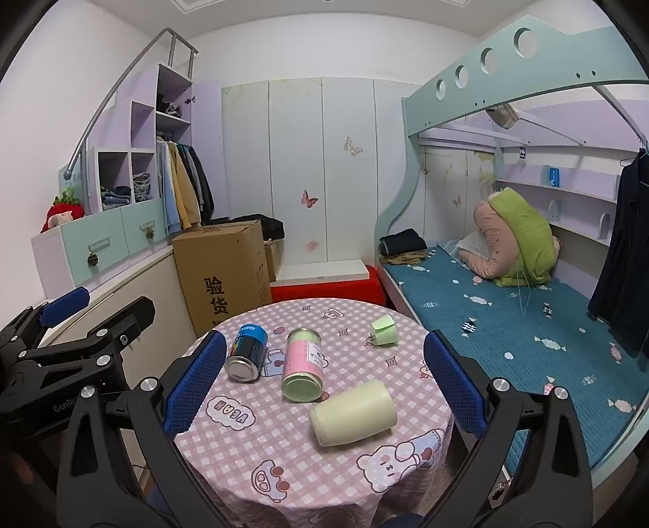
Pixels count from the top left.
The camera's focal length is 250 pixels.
(1) For a 2 centimetres opening, is the small green cup narrow enough?
Solution: No
(2) Give me the depth of the small green cup. Roughly is fine.
Solution: About 48 centimetres
(3) Could you figure out which of the pink-and-green canister and the round desk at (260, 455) is farther away?
Solution: The pink-and-green canister
(4) Distance between the blue-topped can at (246, 352) and the small green cup at (383, 330) please
Roughly is fine.
Solution: About 27 centimetres
